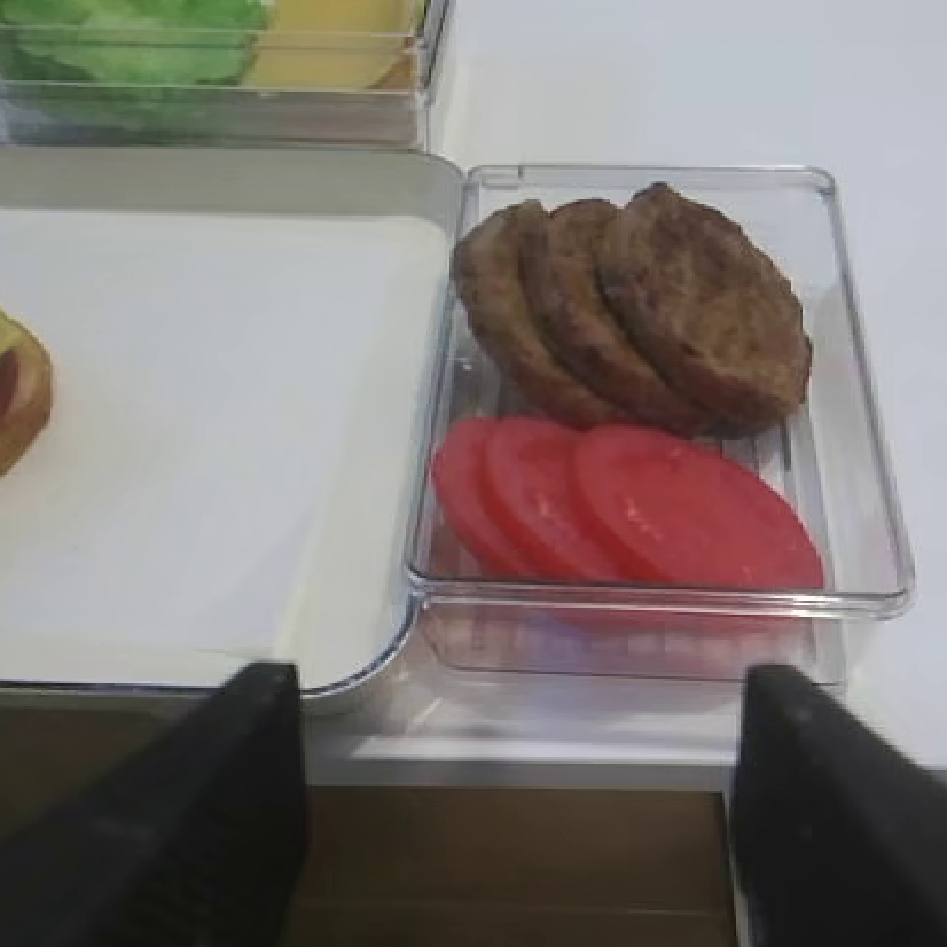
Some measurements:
Operator: Determine the displacement, expressed in the gripper frame, that brings the fingertips to the yellow cheese slice at [322, 44]. Roughly is fine. Spell it out.
Robot: left by eighty-three millimetres, up by seventy-eight millimetres, forward by four hundred thirteen millimetres
